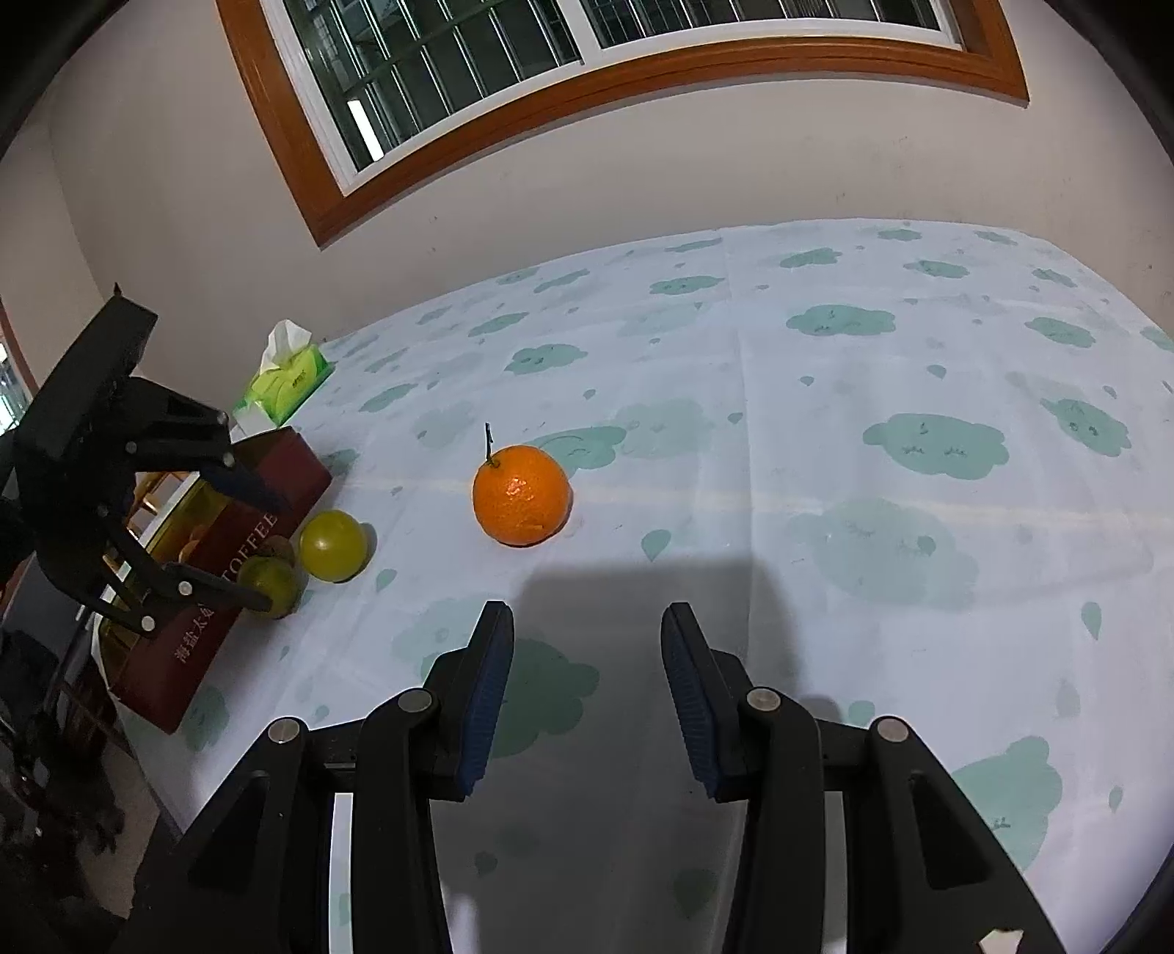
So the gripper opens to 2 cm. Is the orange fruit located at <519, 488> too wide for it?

yes

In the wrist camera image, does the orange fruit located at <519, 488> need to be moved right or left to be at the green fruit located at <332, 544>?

left

